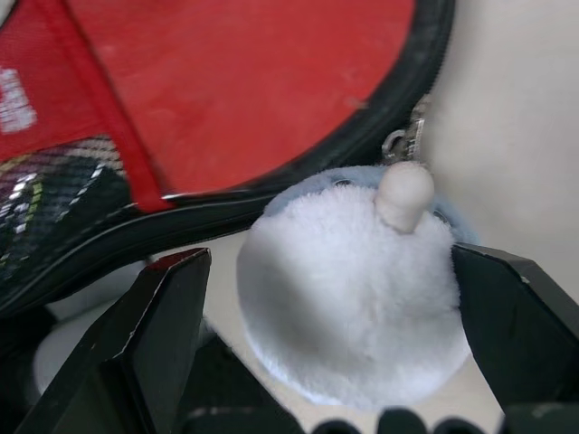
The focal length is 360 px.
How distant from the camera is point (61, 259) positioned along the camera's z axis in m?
0.158

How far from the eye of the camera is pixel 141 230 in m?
0.153

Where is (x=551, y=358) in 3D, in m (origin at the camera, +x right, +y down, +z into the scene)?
(0.048, 0.026, 0.064)

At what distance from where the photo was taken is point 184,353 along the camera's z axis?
0.081 metres

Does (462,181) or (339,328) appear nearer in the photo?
(339,328)

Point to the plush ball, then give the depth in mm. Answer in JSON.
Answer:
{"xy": [352, 297], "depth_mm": 91}

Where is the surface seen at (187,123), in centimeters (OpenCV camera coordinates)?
(-4.1, -3.9, 15.1)

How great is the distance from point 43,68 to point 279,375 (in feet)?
0.536

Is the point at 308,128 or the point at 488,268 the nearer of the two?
the point at 488,268

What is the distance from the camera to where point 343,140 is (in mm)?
139

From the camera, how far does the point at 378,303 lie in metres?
0.090

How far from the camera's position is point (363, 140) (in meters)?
0.139

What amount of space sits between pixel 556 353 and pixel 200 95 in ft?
0.472

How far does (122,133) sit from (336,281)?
115 millimetres

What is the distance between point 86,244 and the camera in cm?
15.6

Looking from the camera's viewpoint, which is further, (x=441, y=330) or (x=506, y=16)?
(x=506, y=16)

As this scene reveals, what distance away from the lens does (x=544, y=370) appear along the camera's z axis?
0.216 ft

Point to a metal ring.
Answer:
(398, 145)

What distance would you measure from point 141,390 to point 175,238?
0.102 metres
